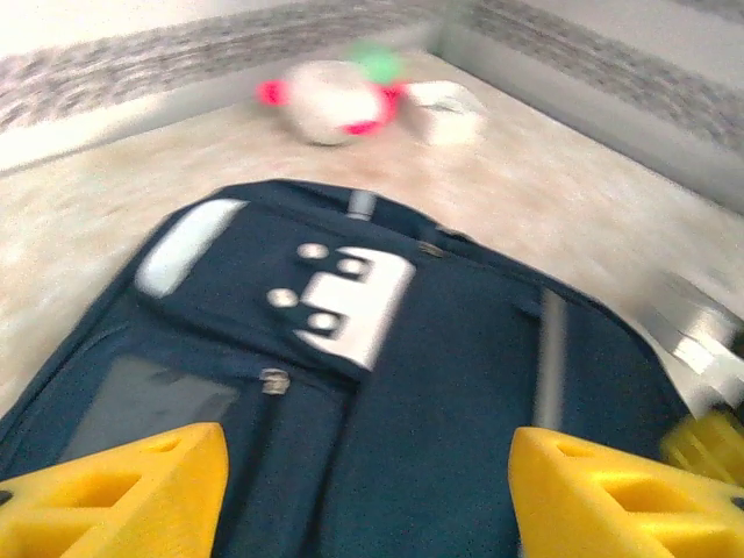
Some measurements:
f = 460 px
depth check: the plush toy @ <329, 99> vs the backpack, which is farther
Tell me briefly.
Probably the plush toy.
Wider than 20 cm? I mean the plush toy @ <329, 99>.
No
